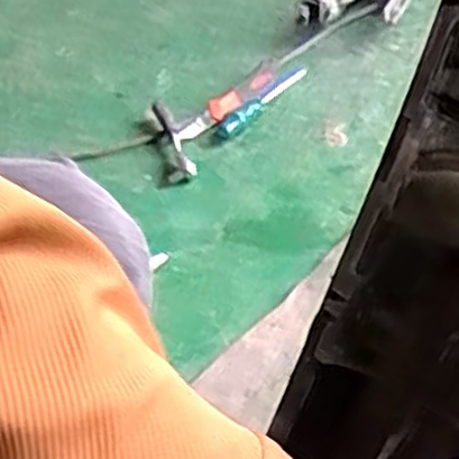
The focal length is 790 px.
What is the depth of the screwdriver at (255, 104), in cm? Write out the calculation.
Edges: (214, 141), (300, 67)
True size across the line of sight ≈ 15.4 cm
Size in the image = sqrt((300 - 214)^2 + (141 - 67)^2) = 113 px
Depth = focal length * true size / size in the image = 790 * 15.4 / 113 = 107.7 cm
